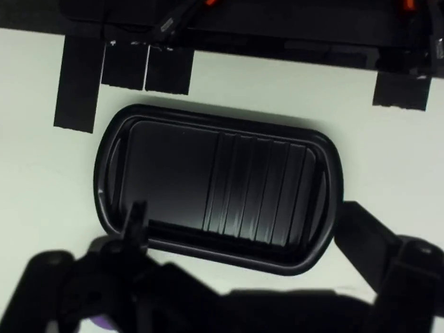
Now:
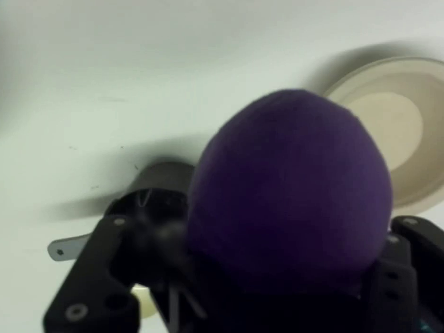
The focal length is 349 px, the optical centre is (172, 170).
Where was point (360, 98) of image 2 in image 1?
out of view
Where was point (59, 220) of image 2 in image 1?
out of view
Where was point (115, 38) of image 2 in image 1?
[6, 263]
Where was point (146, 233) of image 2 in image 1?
on the gripper
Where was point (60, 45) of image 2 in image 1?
out of view
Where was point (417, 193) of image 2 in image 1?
out of view
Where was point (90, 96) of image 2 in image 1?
out of view
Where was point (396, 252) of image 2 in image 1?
on the gripper
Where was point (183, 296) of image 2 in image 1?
on the gripper
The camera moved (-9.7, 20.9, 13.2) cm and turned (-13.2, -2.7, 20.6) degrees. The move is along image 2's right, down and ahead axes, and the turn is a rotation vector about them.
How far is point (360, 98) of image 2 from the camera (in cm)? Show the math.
In image 1: out of view, so can't triangulate
Depth ≈ 33.6 cm
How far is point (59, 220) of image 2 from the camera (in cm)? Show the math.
In image 1: out of view, so can't triangulate
Depth ≈ 43.7 cm
